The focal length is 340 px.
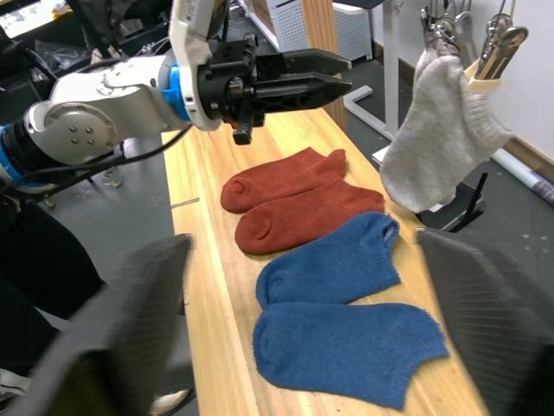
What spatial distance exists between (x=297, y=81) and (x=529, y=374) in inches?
9.07

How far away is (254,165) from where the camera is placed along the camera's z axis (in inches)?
21.23

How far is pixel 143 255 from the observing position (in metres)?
0.083

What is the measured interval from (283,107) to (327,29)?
1.113 feet

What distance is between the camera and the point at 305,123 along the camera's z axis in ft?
1.909

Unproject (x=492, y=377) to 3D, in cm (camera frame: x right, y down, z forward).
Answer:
(4.5, 3.6, 7.0)

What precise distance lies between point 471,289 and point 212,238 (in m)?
0.402

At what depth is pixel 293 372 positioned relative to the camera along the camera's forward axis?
0.310 metres

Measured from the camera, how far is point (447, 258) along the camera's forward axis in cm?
8.6

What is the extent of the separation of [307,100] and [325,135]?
29.4 centimetres

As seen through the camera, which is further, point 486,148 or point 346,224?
point 346,224

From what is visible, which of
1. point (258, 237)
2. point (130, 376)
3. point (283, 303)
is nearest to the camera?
point (130, 376)

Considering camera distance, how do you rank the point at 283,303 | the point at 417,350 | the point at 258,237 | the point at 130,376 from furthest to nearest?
the point at 258,237, the point at 283,303, the point at 417,350, the point at 130,376

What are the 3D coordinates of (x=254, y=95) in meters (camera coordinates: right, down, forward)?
(-0.017, -0.085, 0.259)

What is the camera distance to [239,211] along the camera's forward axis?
47.6 centimetres

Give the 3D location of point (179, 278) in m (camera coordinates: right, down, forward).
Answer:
(-0.027, 0.019, 0.092)

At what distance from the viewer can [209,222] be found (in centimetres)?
48.0

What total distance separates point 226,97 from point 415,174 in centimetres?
21.4

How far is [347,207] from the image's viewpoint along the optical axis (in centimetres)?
42.2

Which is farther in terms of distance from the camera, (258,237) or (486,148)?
(258,237)

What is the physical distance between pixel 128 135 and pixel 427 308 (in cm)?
31.8

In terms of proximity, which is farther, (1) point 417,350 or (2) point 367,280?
(2) point 367,280

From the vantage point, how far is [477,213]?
1075 mm
